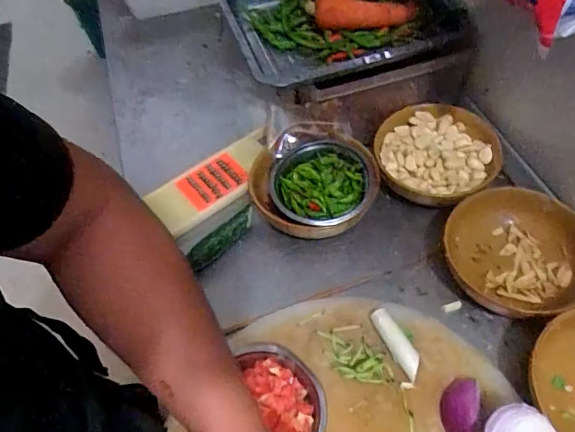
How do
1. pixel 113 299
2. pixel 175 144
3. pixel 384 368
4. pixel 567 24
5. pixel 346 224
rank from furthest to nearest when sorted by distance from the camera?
pixel 175 144, pixel 346 224, pixel 384 368, pixel 567 24, pixel 113 299

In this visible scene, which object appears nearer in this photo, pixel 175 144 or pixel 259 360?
pixel 259 360

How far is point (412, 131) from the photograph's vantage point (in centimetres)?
72.5

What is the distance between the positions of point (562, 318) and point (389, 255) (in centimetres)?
22.7

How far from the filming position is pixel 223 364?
0.363m

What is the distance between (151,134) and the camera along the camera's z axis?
82.5 centimetres

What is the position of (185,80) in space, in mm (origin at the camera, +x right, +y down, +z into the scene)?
(-209, -280, 948)

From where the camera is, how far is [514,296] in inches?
22.49

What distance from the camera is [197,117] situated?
0.834 meters

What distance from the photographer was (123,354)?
0.375 meters

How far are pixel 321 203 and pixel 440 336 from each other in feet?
0.774

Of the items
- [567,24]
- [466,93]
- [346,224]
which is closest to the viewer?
[567,24]

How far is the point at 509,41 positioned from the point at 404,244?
31.0cm

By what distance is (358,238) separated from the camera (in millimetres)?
656

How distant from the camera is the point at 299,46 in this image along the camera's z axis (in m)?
0.704

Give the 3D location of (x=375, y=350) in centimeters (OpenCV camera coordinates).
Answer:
(10.9, 16.5, 54.9)

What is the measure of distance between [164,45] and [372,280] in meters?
0.711

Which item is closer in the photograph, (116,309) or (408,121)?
(116,309)

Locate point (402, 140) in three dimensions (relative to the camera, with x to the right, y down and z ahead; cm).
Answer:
(18.5, -12.0, 71.2)

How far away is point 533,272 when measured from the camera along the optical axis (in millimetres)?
591

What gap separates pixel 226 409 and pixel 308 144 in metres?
0.438

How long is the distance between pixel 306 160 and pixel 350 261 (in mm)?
171

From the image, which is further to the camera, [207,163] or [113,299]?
[207,163]
